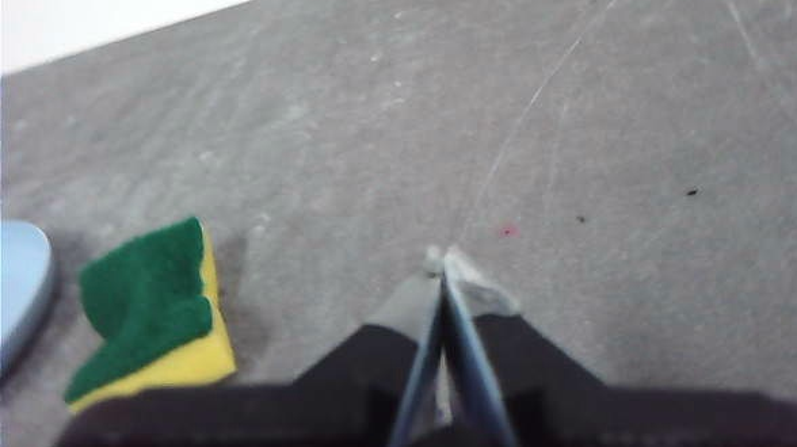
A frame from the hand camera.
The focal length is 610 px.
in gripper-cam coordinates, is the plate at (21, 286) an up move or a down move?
down
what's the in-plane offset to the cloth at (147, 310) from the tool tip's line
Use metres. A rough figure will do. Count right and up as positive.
(-0.14, -0.10)
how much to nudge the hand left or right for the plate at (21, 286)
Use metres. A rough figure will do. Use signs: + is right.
-0.26
